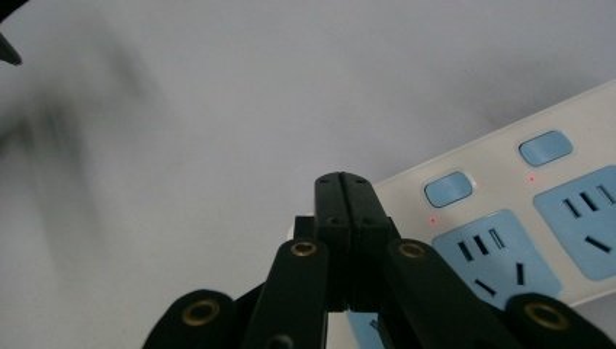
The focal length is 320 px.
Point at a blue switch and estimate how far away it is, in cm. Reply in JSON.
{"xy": [546, 149], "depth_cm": 12.7}
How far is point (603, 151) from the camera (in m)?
0.12
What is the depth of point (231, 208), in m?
0.19
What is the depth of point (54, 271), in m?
0.21
